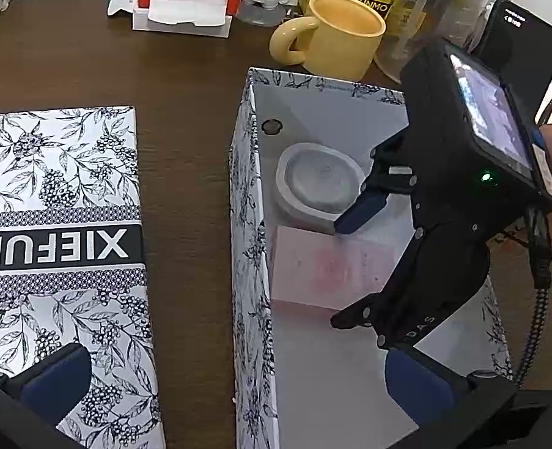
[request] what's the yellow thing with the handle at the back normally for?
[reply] Drinking hot drinks
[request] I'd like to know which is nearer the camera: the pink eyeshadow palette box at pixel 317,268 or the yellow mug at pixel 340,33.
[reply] pink eyeshadow palette box
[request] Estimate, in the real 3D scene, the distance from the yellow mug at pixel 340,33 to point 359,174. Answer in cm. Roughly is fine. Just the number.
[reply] 17
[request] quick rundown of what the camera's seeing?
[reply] A dark wood table with an open floral-patterned box holding a round pale item and a pink rectangular one. A black gripper device with a small screen is reaching over the box, and a matching floral piece with a black lettered band lies to the left. A yellow mug and some other items sit along the back.
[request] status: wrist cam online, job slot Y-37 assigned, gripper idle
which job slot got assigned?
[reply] The assigned job slot is Y-37.
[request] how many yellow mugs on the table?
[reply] Just one
